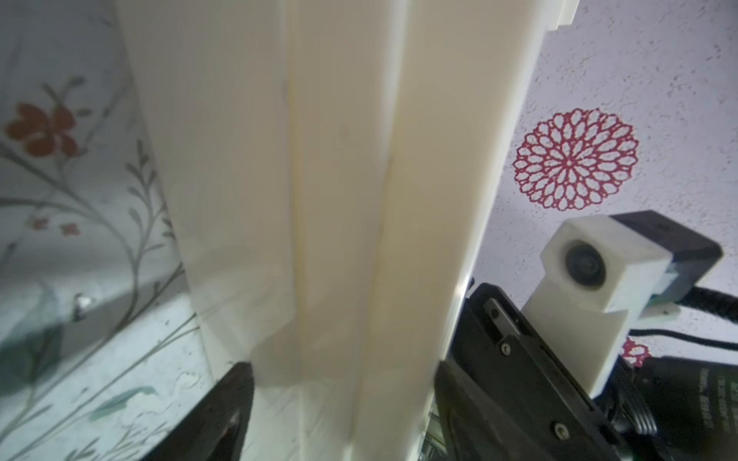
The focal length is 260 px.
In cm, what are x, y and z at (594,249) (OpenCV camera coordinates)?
(10.5, 0.9, 11.1)

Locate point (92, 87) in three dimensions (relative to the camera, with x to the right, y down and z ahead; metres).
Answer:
(-0.064, -0.033, 0.064)

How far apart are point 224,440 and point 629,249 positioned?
0.515ft

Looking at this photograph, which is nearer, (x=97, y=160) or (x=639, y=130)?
(x=97, y=160)

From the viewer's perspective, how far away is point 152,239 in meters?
0.085

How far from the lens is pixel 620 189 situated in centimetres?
45.2

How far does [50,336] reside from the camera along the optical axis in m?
0.072

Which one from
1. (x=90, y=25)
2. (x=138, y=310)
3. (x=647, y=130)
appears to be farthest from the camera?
(x=647, y=130)

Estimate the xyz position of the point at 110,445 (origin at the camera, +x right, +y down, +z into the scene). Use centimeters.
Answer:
(-8.9, 7.6, 9.6)

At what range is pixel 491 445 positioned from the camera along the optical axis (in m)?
0.062

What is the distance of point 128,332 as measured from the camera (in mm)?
88

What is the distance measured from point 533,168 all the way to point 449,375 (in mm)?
560

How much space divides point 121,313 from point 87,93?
0.203 feet

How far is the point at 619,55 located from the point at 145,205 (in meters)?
0.640

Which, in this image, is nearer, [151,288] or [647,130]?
[151,288]

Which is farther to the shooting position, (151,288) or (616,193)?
(616,193)

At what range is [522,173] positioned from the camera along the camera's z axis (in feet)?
1.701

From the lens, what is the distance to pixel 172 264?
0.093 metres

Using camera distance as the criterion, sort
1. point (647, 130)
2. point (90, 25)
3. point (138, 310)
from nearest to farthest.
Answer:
point (90, 25), point (138, 310), point (647, 130)

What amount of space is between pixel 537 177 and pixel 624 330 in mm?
484

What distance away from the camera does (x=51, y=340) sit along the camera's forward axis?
2.85 inches

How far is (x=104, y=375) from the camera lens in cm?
8.6
